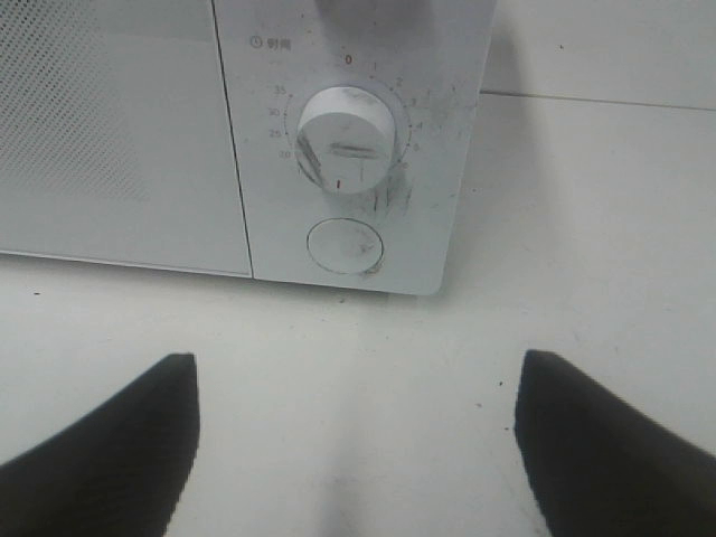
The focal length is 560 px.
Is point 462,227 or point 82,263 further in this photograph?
point 462,227

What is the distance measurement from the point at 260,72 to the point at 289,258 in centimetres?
9.5

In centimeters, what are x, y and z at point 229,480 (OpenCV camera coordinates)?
(-5.1, 9.3, 22.4)

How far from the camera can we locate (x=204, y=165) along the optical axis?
0.237m

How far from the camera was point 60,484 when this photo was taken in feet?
0.230

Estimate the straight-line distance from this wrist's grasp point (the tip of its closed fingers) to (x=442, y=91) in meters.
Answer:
0.123

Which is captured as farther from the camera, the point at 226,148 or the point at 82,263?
the point at 82,263

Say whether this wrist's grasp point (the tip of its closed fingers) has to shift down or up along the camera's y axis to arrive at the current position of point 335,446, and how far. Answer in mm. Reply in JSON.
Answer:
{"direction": "down", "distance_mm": 53}

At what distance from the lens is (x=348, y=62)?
0.649 ft

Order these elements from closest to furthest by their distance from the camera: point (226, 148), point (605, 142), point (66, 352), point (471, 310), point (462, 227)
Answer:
point (226, 148) → point (66, 352) → point (471, 310) → point (462, 227) → point (605, 142)

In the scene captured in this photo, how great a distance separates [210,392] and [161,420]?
0.163 meters

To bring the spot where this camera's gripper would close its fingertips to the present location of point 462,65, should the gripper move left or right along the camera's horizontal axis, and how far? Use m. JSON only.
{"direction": "right", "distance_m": 0.036}

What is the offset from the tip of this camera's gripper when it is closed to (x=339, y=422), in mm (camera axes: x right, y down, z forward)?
(-8, 46, 124)

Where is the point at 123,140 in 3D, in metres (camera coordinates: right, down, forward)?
(-0.097, -0.044, 0.234)

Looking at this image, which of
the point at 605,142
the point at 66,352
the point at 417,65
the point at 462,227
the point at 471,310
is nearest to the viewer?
the point at 417,65

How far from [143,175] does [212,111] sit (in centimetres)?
5.0

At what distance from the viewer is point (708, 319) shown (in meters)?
0.300

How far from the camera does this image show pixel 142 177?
0.808 feet

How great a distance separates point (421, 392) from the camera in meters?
0.258

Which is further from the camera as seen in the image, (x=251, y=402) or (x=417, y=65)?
(x=251, y=402)

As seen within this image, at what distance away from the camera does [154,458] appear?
9.5 centimetres

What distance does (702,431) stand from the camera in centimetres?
25.0

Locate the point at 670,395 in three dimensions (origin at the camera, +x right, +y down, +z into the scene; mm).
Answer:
(146, 70, 263)

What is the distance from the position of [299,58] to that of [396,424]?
0.156 metres

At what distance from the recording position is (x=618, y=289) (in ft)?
1.029

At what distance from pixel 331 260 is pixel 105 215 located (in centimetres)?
10.8

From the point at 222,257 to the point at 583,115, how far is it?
1.079 feet
